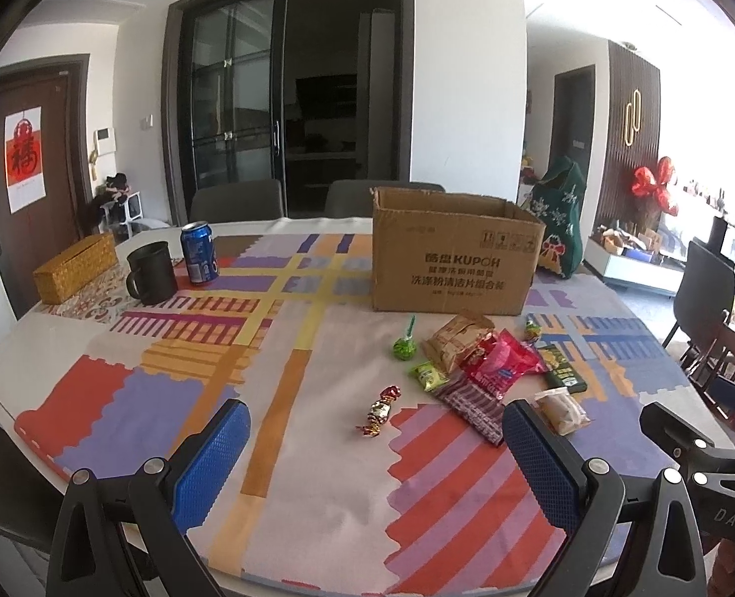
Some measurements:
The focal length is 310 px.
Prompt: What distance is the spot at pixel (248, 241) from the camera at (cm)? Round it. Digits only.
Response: 71

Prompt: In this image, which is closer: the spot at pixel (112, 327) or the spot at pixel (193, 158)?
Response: spot at pixel (112, 327)

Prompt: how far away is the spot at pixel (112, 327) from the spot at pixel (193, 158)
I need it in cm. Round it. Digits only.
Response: 170

